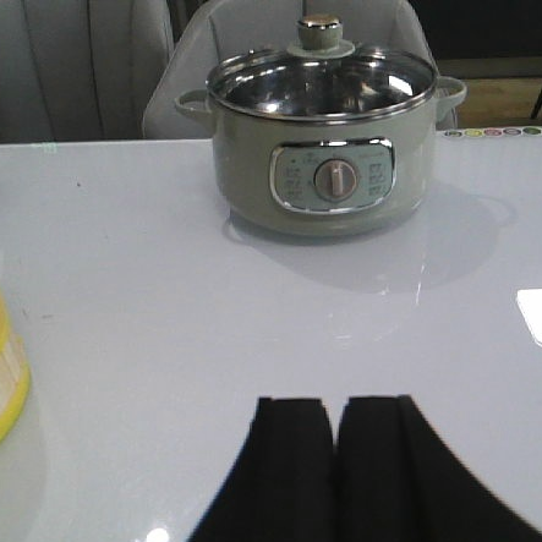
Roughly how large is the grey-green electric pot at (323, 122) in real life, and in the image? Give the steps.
Actual size ≈ 25.4 cm
Edges: (206, 78), (428, 183)
Size in pixels = √((428 − 206)² + (183 − 78)²) = 246 px
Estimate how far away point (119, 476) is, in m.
0.406
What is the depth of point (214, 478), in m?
0.402
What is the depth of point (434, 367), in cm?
47.9
